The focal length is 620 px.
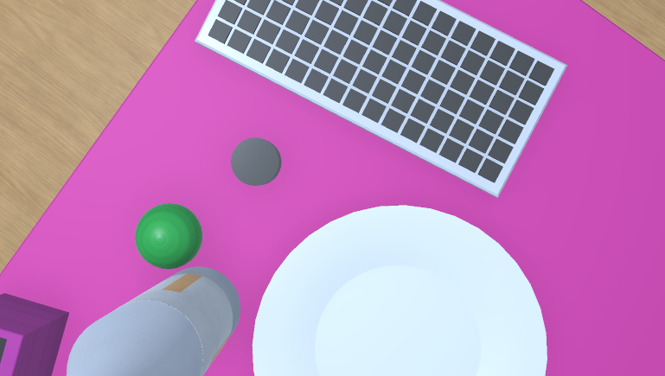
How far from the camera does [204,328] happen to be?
431 mm

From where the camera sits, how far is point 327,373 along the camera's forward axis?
1.835ft

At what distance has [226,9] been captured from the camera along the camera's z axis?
54.0cm

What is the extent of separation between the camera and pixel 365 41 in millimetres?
539

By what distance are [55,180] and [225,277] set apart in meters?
1.083

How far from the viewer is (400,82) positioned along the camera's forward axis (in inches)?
21.33

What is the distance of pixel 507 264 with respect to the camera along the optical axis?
0.542 metres

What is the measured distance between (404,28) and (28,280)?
40.9 centimetres

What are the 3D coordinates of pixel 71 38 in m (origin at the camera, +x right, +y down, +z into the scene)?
(-0.624, -0.357, 1.469)

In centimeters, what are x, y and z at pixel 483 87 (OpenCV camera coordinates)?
(13.1, -8.7, 53.8)

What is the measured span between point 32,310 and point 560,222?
0.474 m

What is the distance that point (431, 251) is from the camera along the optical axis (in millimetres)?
549

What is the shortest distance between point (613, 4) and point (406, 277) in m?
1.180

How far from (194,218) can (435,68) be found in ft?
0.804

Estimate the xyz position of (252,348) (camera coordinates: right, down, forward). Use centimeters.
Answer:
(-7.0, 14.2, 54.8)

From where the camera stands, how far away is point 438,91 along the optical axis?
538 mm

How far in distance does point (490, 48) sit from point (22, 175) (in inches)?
50.91

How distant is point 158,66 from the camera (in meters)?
0.559
